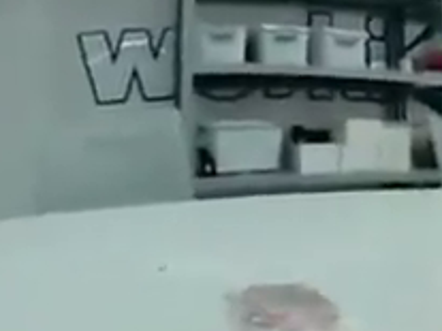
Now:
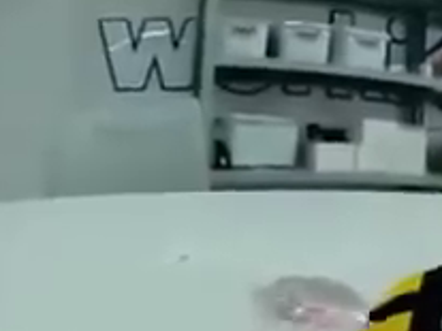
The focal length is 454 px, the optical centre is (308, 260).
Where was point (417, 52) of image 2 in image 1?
[396, 48]
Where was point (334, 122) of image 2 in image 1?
[317, 124]
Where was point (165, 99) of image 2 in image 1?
[147, 109]
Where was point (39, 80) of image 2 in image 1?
[21, 97]
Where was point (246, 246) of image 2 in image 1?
[232, 253]
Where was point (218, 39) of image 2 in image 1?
[197, 47]
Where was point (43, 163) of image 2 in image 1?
[30, 180]
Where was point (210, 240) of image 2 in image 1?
[196, 249]
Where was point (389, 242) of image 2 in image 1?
[374, 240]
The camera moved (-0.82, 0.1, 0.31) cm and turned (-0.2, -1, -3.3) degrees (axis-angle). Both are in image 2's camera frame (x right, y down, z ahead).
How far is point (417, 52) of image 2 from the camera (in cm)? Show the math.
In image 1: (396, 48)
Lens distortion: too large to triangulate
Depth ~ 312.8 cm
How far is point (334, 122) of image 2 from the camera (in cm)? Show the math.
In image 1: (317, 124)
Lens distortion: too large to triangulate
Depth ~ 300.3 cm
